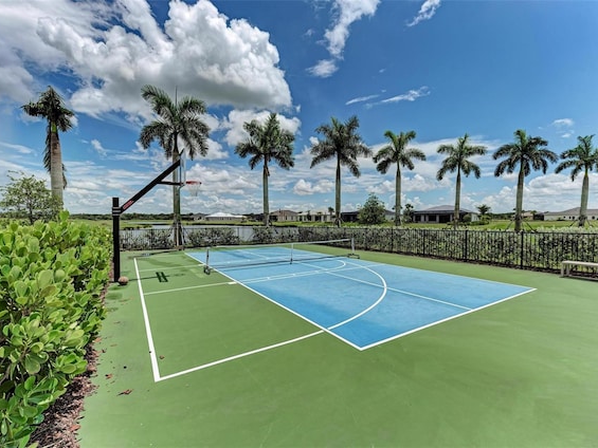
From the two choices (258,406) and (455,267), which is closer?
(258,406)

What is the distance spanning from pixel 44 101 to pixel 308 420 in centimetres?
2160

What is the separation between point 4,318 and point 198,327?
4264mm

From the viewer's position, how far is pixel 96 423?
3096 millimetres

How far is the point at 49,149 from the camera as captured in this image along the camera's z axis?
16444 millimetres

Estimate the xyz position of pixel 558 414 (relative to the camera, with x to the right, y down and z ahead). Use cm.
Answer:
(307, 227, 334)

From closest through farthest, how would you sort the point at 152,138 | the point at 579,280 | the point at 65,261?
the point at 65,261
the point at 579,280
the point at 152,138

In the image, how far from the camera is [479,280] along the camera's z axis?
10.5 meters

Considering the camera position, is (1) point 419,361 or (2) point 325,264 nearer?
(1) point 419,361

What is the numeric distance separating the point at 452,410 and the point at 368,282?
675 cm

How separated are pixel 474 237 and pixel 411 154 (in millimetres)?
15588

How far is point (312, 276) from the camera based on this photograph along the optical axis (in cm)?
1126

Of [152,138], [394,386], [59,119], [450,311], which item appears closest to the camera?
[394,386]

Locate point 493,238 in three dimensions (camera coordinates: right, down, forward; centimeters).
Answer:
(962, 72, 1389)

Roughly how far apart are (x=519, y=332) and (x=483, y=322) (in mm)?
631

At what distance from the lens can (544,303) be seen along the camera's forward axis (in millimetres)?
7556

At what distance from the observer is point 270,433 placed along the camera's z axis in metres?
2.98

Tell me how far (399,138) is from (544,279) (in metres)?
20.4

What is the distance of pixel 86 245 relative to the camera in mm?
4871

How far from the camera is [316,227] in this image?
2581 centimetres

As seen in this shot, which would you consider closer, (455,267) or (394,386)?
(394,386)

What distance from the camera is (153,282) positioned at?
10.3 meters

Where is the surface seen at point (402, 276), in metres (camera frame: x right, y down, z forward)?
(4.15, 2.12, 11.18)
